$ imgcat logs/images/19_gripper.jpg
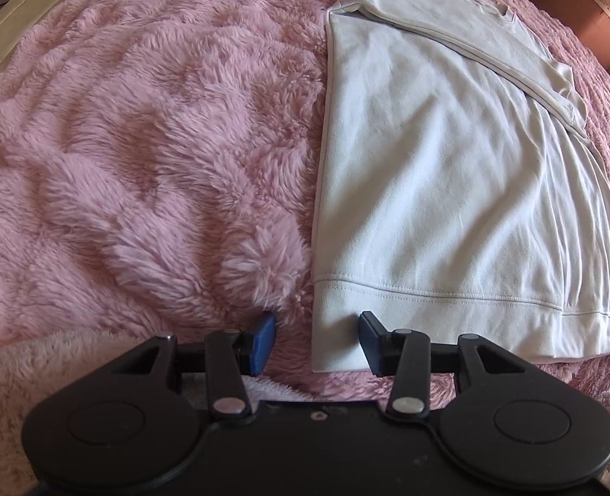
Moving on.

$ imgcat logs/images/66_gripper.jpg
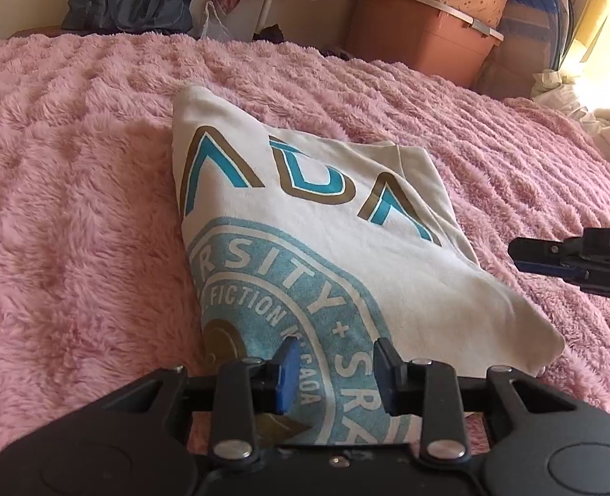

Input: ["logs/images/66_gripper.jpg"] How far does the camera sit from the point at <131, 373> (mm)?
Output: 169 millimetres
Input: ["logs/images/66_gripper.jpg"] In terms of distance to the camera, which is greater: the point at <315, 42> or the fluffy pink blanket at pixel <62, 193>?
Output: the point at <315, 42>
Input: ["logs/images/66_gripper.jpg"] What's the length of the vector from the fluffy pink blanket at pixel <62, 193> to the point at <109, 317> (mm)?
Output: 126 millimetres
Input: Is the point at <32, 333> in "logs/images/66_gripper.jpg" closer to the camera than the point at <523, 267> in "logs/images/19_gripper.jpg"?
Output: yes
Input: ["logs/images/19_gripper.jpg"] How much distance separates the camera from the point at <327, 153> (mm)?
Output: 197 millimetres
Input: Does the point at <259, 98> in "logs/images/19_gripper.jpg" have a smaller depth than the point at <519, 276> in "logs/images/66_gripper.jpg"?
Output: yes
